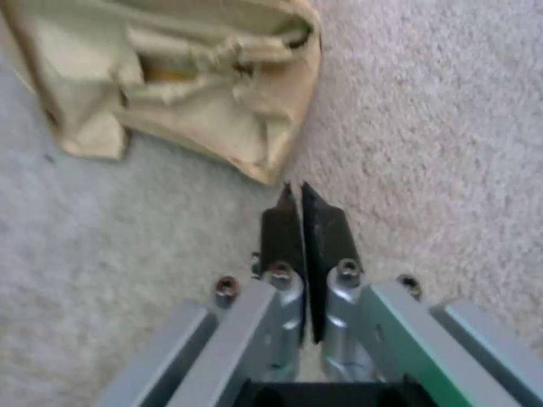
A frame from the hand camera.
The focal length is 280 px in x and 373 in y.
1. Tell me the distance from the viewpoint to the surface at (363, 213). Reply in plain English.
The distance between the lens and the surface at (363, 213) is 15.0cm.
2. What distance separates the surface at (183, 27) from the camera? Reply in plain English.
The camera is separated from the surface at (183, 27) by 12.8cm.
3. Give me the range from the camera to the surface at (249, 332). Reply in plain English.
The distance from the camera to the surface at (249, 332) is 6.9cm.
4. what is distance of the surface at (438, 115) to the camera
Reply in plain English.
Measured from the camera, the surface at (438, 115) is 16.0cm away.
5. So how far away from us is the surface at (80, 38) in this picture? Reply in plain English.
Relative to the camera, the surface at (80, 38) sits at a depth of 12.8cm.
